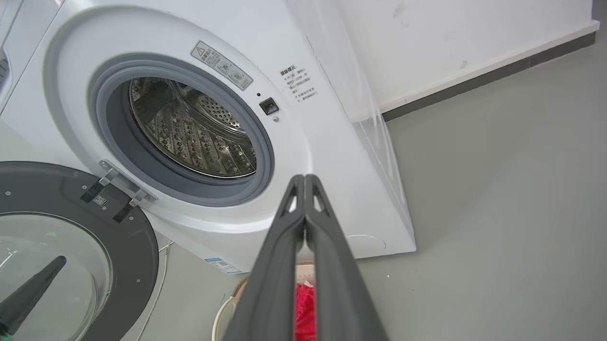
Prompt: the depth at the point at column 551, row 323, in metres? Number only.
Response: 0.366

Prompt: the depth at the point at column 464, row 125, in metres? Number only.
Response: 0.750

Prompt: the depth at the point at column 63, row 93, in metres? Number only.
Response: 0.381

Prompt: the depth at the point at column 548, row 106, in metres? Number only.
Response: 0.628

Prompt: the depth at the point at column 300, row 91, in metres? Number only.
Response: 0.305

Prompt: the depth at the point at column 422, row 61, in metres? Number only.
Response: 0.802

